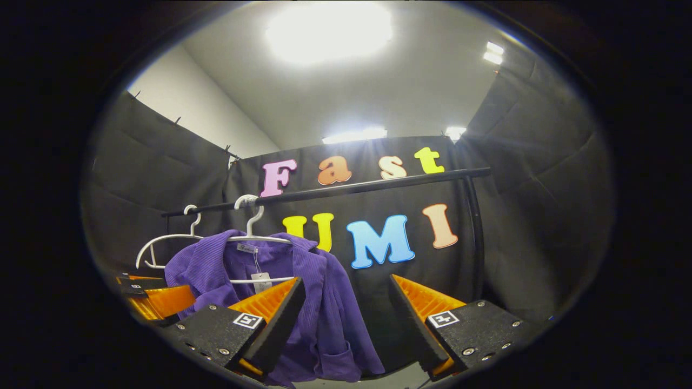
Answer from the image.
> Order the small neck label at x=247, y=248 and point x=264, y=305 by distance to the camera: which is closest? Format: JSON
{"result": "point x=264, y=305"}
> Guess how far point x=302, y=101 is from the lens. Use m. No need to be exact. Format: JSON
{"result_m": 1.91}
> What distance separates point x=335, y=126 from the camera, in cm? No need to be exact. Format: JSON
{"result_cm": 255}
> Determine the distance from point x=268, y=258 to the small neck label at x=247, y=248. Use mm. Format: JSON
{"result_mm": 61}
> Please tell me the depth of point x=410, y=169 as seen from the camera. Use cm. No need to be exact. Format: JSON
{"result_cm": 113}
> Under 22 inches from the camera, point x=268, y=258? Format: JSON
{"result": true}
